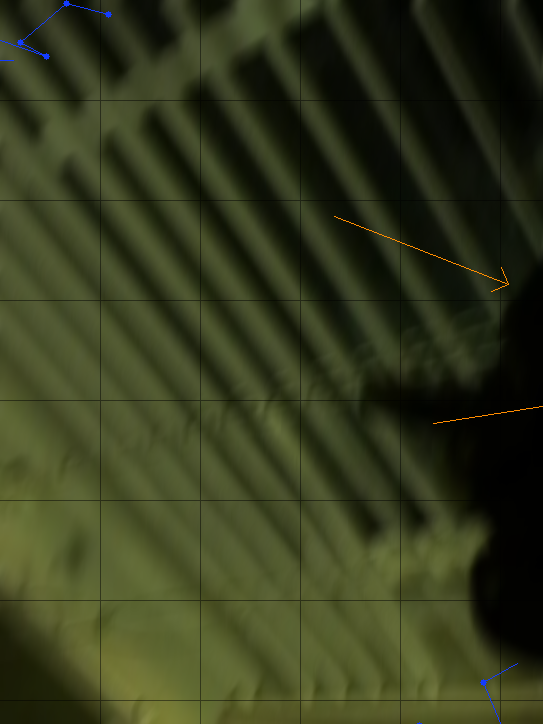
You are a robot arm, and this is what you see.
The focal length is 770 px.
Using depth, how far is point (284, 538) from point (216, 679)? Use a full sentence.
The estimated distance from point (216, 679) to point (284, 538) is 13.3 cm.

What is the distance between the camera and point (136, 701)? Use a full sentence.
By my estimate, point (136, 701) is 43.8 cm from the camera.

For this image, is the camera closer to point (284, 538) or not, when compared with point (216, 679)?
yes

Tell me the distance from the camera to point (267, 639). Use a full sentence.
Looking through the camera, point (267, 639) is about 44.7 cm away.

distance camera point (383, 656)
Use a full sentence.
The z-distance from the camera to point (383, 656) is 44.1 cm.

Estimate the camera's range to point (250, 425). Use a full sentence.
The camera depth at point (250, 425) is 37.9 cm.

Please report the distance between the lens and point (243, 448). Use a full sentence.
The depth of point (243, 448) is 37.9 cm.

